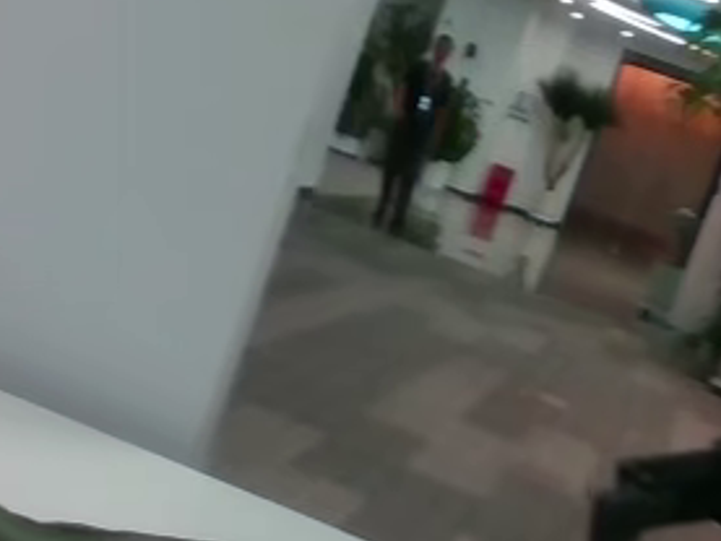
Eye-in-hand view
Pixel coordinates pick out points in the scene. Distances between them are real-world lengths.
[request] What distance separates point [420, 243] from point [183, 61]?
[reply] 6.02 metres.
[request] Between point [105, 329] and point [592, 128], which is nearer the lens?
[reply] Point [105, 329].
[request] I'd like to know the distance between point [534, 45] and point [105, 329].
[reply] 5.95 metres.
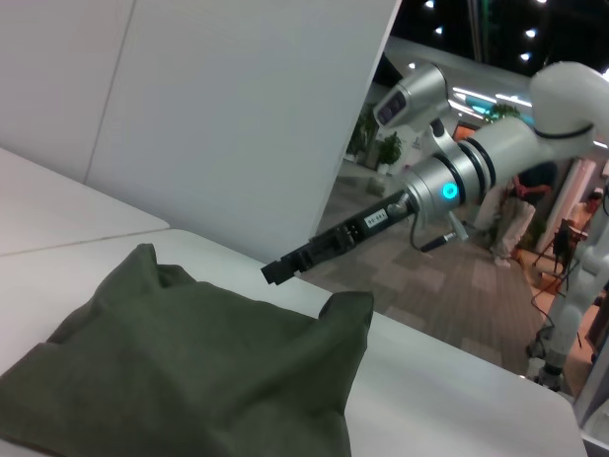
[request] What distance separates the white wall panel seen at [232, 108] from point [26, 96]?
[reply] 0.37 metres.
[request] Between point [410, 56] and point [193, 214], which is nearer the lens?
[reply] Point [193, 214].
[request] I'd like to know the distance between point [410, 56] and point [586, 182].
[reply] 2.27 metres.
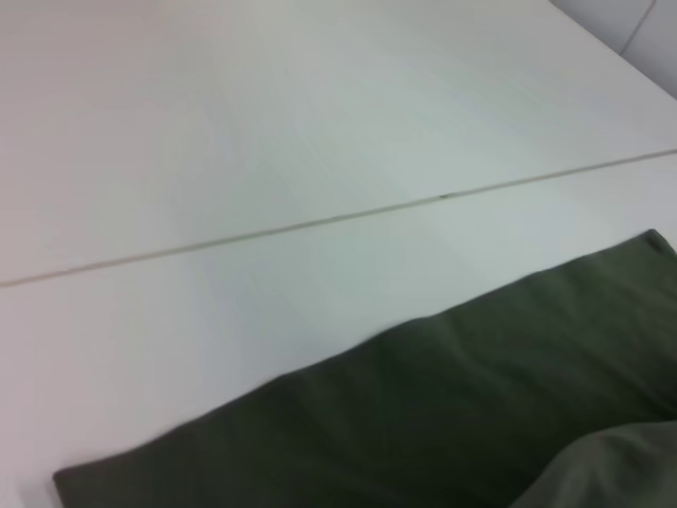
[request] What distance separates point [139, 320] from the shirt seen at [444, 422]?
[reply] 0.18 metres.
[request] Between point [646, 233] and the shirt seen at [444, 422], which is nearer the lens?
[reply] The shirt seen at [444, 422].
[request] I'd like to know the distance between point [646, 233] and point [275, 257].
[reply] 0.36 metres.
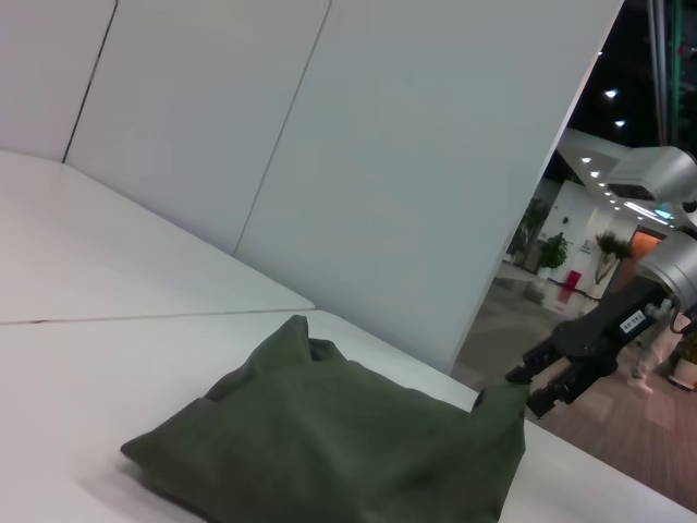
[request] What distance separates point [574, 493] from point [123, 113]?
[reply] 0.92 metres.
[request] Between point [190, 446] and point [107, 335], which is nearer the lens?
[reply] Point [190, 446].
[request] I'd like to know the distance between point [291, 276] and point [101, 132].
[reply] 0.45 metres.
